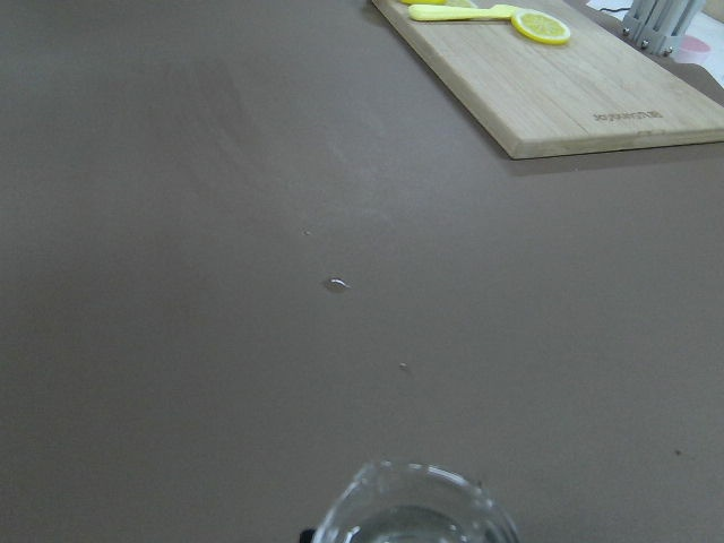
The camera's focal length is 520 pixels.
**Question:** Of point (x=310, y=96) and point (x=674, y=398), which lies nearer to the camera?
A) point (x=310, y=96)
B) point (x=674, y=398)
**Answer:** B

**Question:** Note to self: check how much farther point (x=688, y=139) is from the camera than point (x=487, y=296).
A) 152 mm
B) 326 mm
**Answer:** A

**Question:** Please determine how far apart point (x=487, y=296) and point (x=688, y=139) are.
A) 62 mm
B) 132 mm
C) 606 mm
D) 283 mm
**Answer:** D

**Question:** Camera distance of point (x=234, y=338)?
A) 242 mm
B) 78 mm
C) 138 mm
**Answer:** A

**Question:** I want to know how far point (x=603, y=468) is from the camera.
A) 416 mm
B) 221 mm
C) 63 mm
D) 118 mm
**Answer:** B

